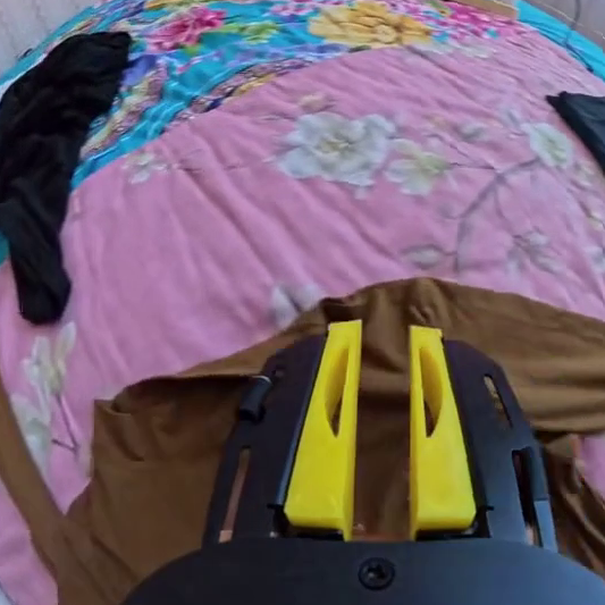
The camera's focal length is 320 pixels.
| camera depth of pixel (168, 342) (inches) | 9.8 |
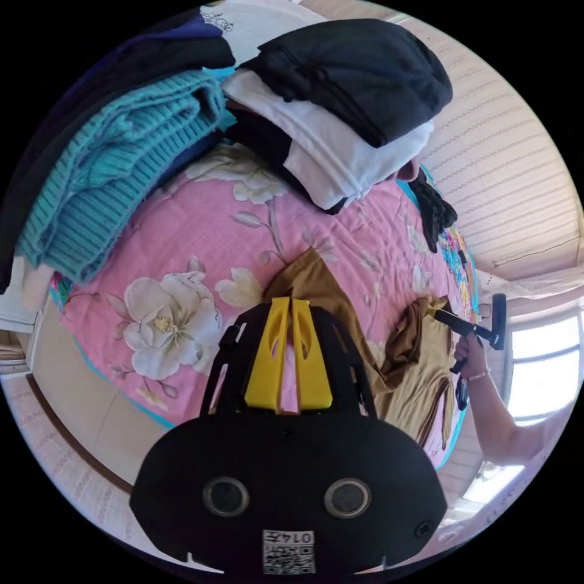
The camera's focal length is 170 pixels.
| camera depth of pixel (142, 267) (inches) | 5.2 |
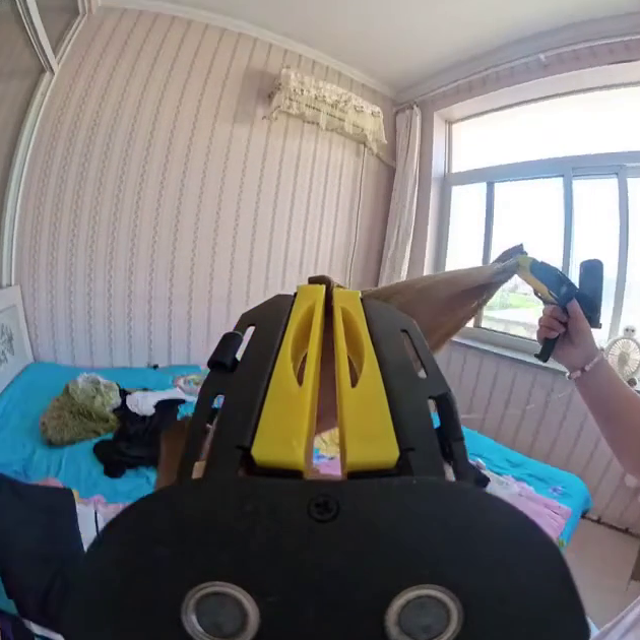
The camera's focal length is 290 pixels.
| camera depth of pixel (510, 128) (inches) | 61.8 |
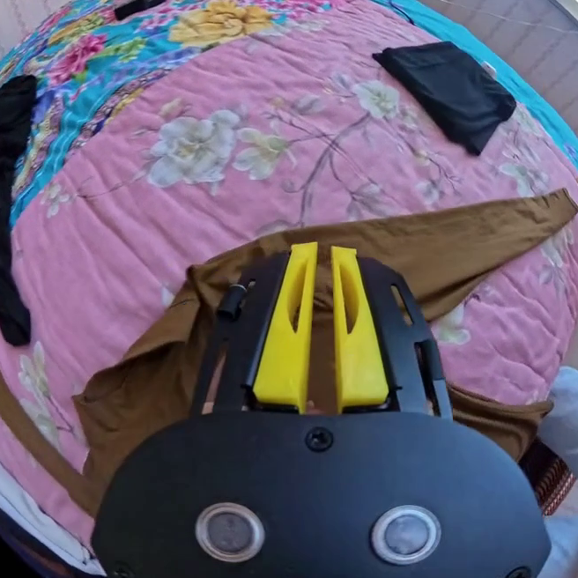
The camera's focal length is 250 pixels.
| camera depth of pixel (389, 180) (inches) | 10.2 |
